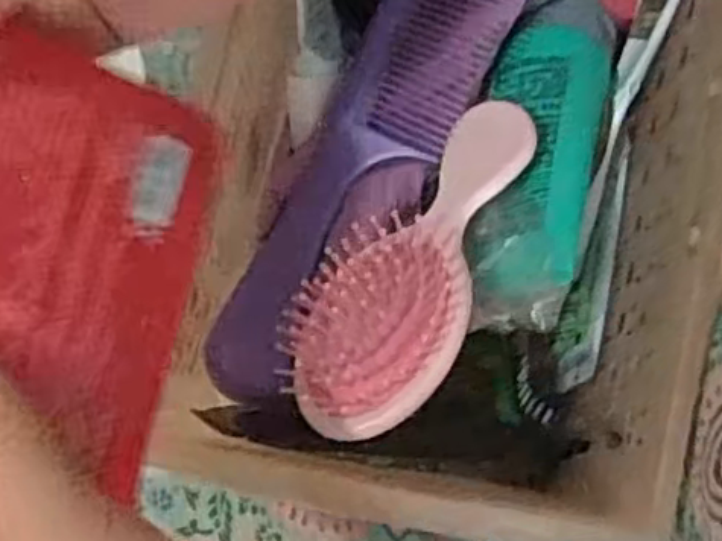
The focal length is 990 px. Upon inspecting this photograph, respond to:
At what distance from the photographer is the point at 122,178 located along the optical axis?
265 mm

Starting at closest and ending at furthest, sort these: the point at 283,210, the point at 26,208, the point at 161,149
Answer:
the point at 26,208 → the point at 161,149 → the point at 283,210

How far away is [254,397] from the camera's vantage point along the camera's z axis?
14.53 inches

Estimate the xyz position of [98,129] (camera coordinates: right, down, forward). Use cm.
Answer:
(-6.8, -3.6, 26.1)

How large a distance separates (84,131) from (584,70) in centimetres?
20.4

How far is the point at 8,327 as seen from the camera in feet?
0.803

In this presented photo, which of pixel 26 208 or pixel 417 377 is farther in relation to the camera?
pixel 417 377

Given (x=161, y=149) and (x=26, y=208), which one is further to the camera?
(x=161, y=149)

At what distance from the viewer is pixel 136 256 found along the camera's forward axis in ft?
0.881

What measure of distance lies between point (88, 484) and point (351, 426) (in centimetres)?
9.7

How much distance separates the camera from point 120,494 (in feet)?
0.861

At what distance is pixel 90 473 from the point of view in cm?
25.7

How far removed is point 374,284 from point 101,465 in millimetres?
113

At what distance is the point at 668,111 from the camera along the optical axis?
0.372 m

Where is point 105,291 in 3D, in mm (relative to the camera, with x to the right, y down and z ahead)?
(-66, 5, 263)

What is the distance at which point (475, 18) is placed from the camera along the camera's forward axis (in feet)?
1.269

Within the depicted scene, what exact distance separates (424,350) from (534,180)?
0.081 m

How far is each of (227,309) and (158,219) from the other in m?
0.107

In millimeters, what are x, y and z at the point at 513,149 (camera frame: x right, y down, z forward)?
(54, -43, 353)

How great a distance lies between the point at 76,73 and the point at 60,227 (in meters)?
0.040

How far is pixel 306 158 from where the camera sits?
37.6 cm

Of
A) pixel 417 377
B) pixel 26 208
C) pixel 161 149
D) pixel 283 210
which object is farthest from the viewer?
pixel 283 210

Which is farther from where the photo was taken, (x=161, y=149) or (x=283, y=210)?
(x=283, y=210)
